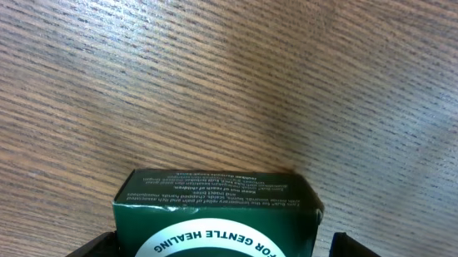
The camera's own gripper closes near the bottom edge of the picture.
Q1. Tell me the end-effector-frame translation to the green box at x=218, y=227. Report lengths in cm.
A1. left 0.1 centimeters, then up 1.5 centimeters, then back 0.8 centimeters

